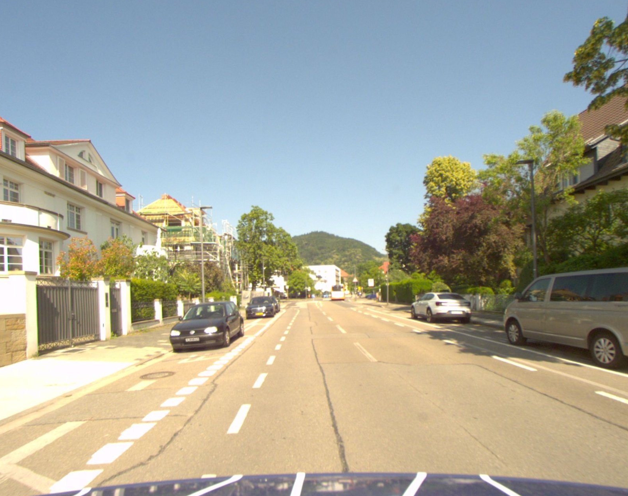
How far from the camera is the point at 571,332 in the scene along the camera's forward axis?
25.1ft

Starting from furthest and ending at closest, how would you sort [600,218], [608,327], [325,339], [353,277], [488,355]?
1. [353,277]
2. [600,218]
3. [325,339]
4. [488,355]
5. [608,327]

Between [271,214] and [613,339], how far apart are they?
6097 cm

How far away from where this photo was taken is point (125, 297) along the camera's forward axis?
45.9ft

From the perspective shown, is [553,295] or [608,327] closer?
[608,327]

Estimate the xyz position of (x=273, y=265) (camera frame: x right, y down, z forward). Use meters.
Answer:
(-7.90, 3.49, 67.88)

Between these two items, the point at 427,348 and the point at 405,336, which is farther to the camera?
the point at 405,336

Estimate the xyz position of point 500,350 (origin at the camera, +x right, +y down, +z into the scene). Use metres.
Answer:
(5.20, 2.88, 9.93)

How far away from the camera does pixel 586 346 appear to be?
7.17m

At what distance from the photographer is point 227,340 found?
35.7 ft

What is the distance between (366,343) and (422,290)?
25.0 meters

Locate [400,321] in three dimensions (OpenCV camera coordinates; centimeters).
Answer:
(478, 418, 1998)

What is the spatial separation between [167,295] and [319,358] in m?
12.7

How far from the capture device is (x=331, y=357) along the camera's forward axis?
9070mm

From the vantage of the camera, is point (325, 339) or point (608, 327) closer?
point (608, 327)

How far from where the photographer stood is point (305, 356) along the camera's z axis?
936 centimetres

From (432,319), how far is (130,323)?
43.5ft

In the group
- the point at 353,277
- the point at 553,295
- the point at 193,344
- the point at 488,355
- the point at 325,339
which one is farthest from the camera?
the point at 353,277

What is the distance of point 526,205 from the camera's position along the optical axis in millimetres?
15693

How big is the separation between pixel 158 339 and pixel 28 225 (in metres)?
9.00

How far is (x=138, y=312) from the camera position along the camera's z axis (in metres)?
15.2

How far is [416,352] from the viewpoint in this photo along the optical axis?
9.58m

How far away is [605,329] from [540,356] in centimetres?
248
